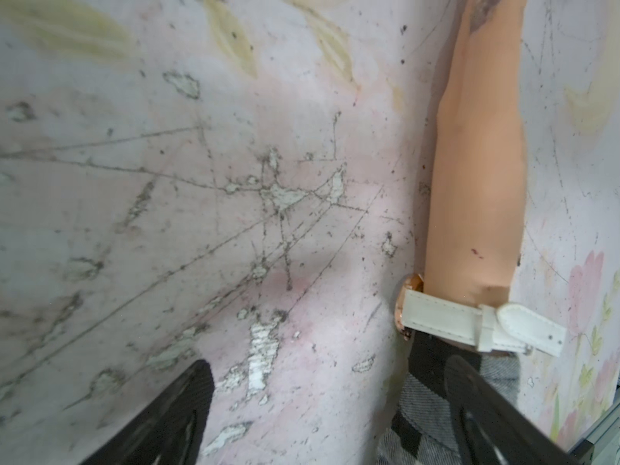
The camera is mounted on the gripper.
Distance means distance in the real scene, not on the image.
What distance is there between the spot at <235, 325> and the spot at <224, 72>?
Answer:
0.089 meters
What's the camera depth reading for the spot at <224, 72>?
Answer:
0.093 meters
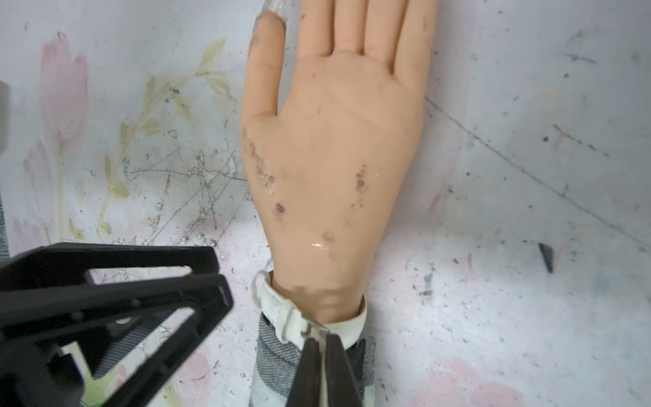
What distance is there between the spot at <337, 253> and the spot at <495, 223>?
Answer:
0.075 meters
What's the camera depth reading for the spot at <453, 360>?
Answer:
0.143 meters
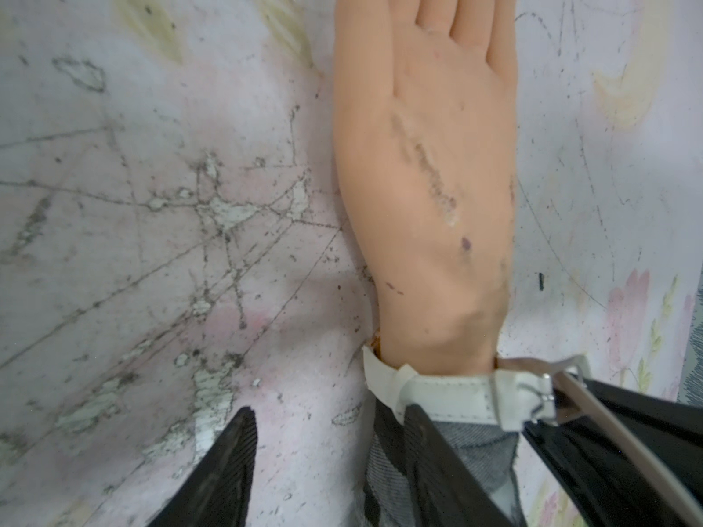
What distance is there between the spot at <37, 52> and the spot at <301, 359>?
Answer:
0.115 meters
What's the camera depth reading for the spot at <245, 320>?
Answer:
0.104 meters
